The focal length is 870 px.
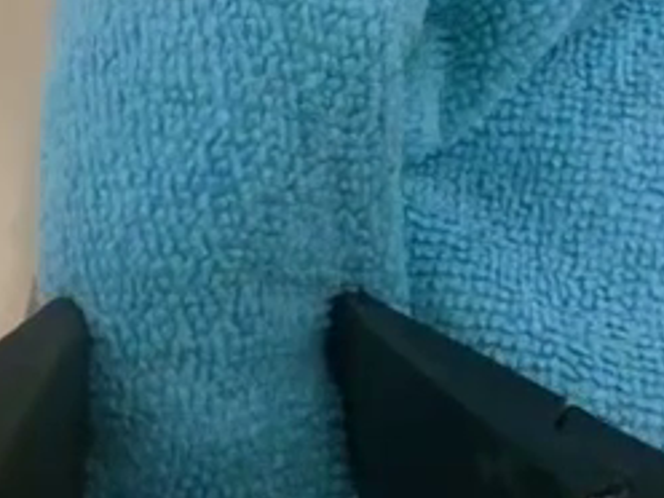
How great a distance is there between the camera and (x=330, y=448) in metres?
0.11

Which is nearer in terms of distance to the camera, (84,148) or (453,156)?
(84,148)

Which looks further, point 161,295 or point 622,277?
point 622,277

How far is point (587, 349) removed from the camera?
0.12 meters

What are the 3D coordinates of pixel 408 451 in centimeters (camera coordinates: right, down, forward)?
(0.7, 1.9, 8.8)

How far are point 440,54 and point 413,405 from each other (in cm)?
5.7

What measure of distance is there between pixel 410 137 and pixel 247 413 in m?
0.04

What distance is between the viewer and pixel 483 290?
120 millimetres

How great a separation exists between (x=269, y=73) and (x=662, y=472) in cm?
5.8

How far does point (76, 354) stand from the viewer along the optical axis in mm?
89

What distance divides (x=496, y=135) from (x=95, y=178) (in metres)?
0.06

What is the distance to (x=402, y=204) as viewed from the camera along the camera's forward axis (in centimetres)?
11.6

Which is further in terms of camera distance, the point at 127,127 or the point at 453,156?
the point at 453,156

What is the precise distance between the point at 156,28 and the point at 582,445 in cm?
6.6

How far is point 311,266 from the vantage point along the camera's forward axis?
10.7 centimetres

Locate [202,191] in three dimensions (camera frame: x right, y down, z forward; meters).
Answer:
(-0.015, -0.007, 0.102)

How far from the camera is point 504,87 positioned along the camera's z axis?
0.13m

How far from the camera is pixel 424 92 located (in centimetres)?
12.3

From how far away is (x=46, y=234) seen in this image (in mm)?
106

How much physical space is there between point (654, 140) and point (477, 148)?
0.02 m

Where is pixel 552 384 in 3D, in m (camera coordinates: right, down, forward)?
(0.026, 0.016, 0.116)
